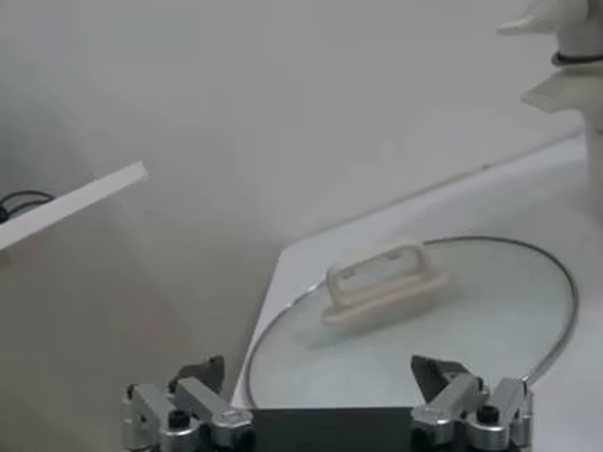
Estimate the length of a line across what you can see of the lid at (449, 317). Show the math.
Actual size ≈ 29.0 cm
Edges: (251, 357), (577, 292)
Apparent size = √((577 - 251)² + (357 - 292)²) = 332 px
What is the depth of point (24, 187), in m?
0.775
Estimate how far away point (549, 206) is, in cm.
49.0
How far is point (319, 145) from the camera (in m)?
0.697
